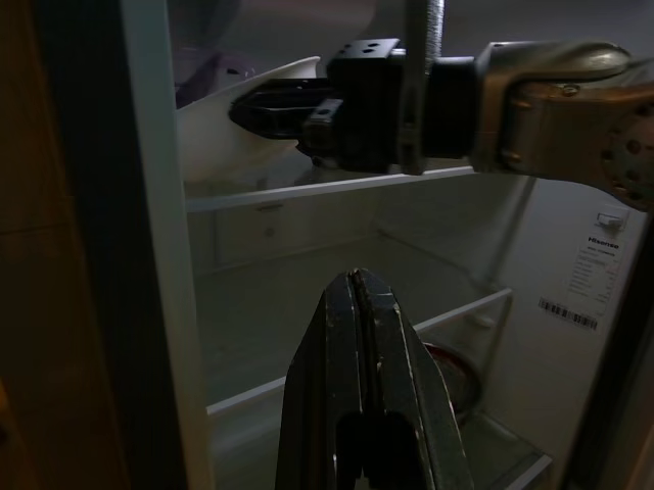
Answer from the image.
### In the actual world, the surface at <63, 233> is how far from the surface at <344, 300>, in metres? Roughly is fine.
About 0.13 metres.

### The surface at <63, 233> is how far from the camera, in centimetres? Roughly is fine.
The camera is 16 centimetres from the surface at <63, 233>.

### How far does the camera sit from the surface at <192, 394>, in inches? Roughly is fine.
The depth is 8 inches.

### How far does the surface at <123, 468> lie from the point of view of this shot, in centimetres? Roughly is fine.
Somewhere near 19 centimetres.

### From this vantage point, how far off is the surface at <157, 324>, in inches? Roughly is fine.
7 inches, roughly.

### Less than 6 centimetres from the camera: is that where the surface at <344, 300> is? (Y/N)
N

